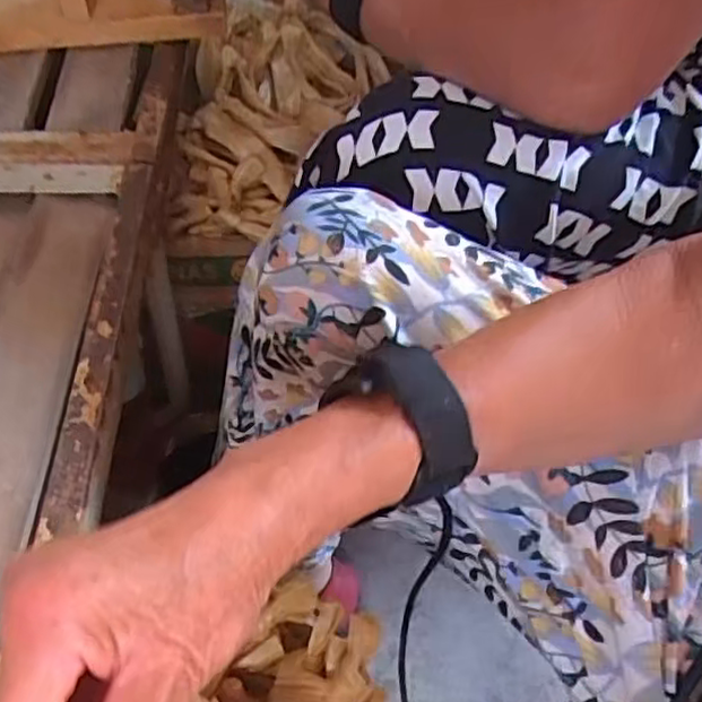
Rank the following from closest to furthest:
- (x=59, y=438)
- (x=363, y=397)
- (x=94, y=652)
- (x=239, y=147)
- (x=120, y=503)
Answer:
(x=94, y=652), (x=363, y=397), (x=59, y=438), (x=239, y=147), (x=120, y=503)

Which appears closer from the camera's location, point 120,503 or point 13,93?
point 13,93

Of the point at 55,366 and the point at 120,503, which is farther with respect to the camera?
the point at 120,503

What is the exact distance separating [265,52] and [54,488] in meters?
0.553

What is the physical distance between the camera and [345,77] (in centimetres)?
76.4

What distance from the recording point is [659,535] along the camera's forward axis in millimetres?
341

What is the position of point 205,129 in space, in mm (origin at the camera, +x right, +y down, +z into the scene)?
(-135, -200, 691)

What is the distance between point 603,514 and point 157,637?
0.694 feet

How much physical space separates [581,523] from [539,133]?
22.1 cm

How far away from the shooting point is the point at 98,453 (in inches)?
15.15

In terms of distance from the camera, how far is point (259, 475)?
23.8 centimetres

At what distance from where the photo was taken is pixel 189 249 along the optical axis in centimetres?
62.5

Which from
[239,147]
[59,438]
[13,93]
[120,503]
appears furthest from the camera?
[120,503]

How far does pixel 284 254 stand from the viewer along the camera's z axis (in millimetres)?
364

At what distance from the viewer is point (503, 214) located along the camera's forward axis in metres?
0.453

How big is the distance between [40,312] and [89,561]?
286 mm

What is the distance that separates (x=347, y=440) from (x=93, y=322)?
0.809ft

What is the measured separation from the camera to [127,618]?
0.646 feet

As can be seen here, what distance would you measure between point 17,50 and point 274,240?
38.2 centimetres

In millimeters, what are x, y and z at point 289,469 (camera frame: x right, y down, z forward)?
(-20, 39, 239)

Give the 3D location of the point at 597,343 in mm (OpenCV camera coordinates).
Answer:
(89, -2, 294)

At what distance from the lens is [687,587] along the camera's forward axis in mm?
330

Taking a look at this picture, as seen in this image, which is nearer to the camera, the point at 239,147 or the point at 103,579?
the point at 103,579
